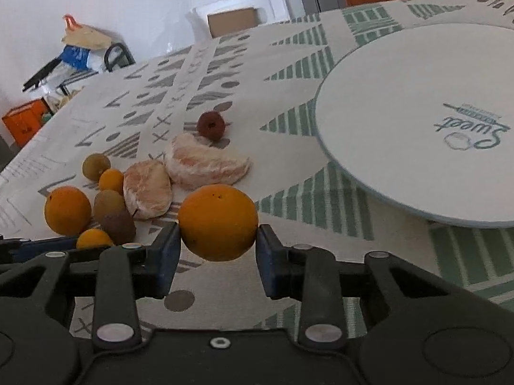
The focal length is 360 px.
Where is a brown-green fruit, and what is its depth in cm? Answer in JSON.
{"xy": [97, 163], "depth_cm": 31.2}
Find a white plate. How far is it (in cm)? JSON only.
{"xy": [464, 125], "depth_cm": 19.6}
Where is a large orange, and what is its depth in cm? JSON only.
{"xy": [216, 217], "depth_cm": 13.5}
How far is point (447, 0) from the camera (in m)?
0.355
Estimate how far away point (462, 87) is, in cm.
21.9
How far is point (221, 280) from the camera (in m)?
0.188
